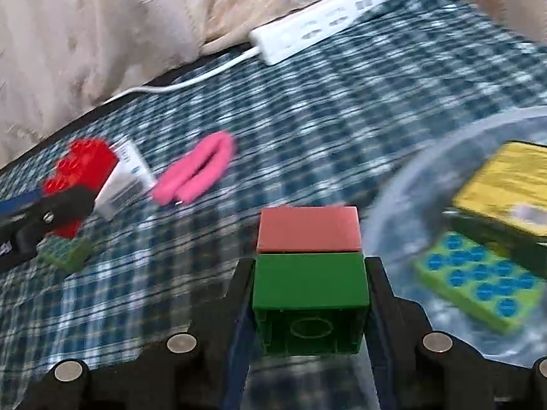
What's your best estimate of how long the pink block @ column 309, row 229 is? I need it in cm.
3
distance camera the yellow-lidded box
I need it in cm.
17
How far off is the green block @ column 309, row 311 from whoever took this picture? I need it in cm.
10
Please tell me the depth of the pink block @ column 309, row 229 as seen from the camera. I need it in cm.
12
